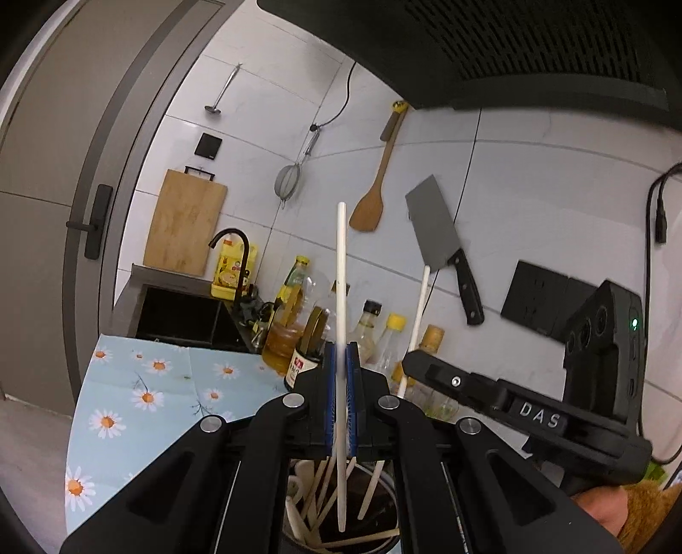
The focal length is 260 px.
1. Estimate depth: the daisy cloth at (141,396).
0.312 metres
2. How far away from the viewer does point (128,263) sit?
0.756 metres
3. Depth-wise, which is further back, point (546,292) or point (264,353)?
point (264,353)
4. Order point (375,383) and point (305,354) by distance to the camera: which is closest?
point (375,383)
5. Please verify whether the lens is less than 0.3 metres from point (368,214).
no
6. Give me the depth of point (317,182).
0.838 metres
